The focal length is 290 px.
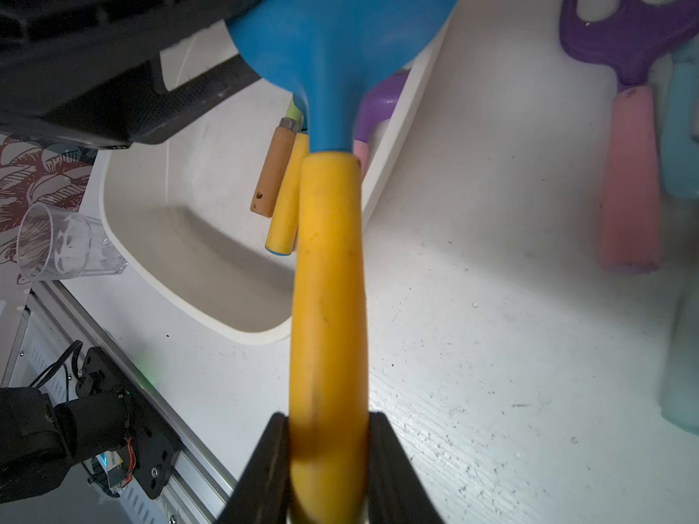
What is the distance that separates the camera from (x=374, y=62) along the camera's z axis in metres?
0.084

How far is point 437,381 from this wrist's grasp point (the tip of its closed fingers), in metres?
0.158

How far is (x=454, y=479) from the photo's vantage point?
222 mm

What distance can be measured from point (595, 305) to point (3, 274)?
0.717m

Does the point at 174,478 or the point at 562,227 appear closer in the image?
the point at 562,227

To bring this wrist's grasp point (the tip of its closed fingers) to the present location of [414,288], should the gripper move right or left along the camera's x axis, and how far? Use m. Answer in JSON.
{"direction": "right", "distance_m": 0.059}

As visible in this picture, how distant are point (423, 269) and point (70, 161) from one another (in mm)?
563

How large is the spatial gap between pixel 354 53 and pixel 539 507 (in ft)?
0.878

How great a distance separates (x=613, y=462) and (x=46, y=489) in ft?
1.427

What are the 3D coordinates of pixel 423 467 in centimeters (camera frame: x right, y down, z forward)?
(5.5, 14.5, 23.0)

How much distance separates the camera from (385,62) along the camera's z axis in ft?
0.281

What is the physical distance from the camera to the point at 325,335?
7.3 cm

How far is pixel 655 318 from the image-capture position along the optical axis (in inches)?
7.66

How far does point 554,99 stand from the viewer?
8.61 inches

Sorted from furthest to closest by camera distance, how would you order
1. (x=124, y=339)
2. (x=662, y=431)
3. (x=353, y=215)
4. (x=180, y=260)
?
(x=124, y=339) > (x=180, y=260) > (x=662, y=431) > (x=353, y=215)

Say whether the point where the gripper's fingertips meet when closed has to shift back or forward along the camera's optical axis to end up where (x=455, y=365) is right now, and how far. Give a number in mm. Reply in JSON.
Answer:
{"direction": "forward", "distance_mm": 133}

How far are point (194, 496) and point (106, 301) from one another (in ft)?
0.844

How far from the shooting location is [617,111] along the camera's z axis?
19.7 cm

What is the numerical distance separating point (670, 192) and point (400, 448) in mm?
224

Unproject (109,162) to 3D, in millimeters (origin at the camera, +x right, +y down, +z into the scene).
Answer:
(-237, -92, 267)

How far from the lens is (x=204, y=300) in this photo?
0.744 ft

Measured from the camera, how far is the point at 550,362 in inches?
8.24

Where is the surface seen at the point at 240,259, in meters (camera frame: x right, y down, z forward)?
(-0.113, -0.002, 0.294)

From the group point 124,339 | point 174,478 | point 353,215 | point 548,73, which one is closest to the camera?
point 353,215

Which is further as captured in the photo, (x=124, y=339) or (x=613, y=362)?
(x=124, y=339)

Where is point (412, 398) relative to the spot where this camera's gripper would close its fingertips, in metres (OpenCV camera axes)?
(0.056, 0.049, 0.140)

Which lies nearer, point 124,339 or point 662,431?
point 662,431
